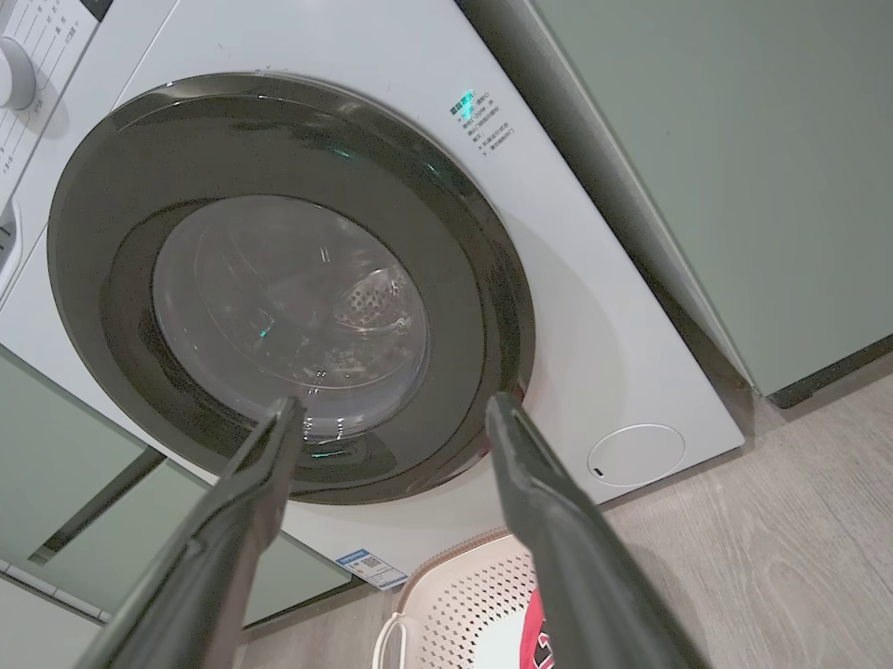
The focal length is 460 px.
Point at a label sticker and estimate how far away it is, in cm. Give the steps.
Position in the image: (477, 114)
Endpoints: (463, 95), (502, 144)
Size in pixels = √((502 - 463)² + (144 - 95)²) = 63 px
True size ≈ 4.9 cm
Depth = focal length · true size / size in pixels = 460 · 4.9 / 63 = 35.8 cm
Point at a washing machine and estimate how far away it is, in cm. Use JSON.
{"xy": [253, 210], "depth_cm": 42.5}
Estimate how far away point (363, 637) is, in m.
0.807
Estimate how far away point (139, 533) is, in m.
0.747
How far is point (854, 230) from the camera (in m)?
0.391
